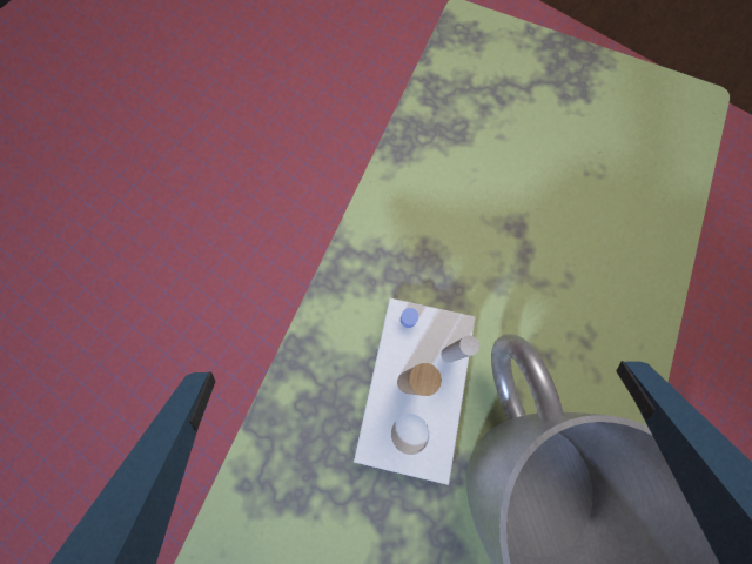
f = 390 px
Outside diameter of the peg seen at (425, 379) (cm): 1.2
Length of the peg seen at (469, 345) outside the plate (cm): 4.7
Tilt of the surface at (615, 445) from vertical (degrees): 4
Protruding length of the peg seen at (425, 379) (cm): 6.8
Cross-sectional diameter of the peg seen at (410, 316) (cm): 0.9
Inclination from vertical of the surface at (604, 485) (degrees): 10
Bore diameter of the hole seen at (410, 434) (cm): 2.0
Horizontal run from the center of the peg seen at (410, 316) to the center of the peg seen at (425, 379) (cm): 3.4
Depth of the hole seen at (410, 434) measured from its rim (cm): 0.5
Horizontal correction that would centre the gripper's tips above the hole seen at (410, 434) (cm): 2.8
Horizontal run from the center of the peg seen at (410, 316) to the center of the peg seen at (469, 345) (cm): 2.9
